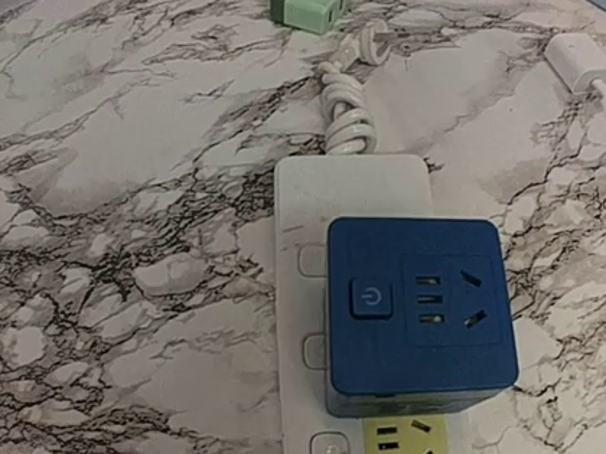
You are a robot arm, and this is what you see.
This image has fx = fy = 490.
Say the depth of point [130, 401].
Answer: roughly 21.8 centimetres
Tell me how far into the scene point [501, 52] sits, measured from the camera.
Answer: roughly 33.8 centimetres
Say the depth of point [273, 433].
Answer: roughly 21.0 centimetres
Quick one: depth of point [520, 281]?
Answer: roughly 24.4 centimetres
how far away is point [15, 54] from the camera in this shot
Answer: roughly 35.0 centimetres
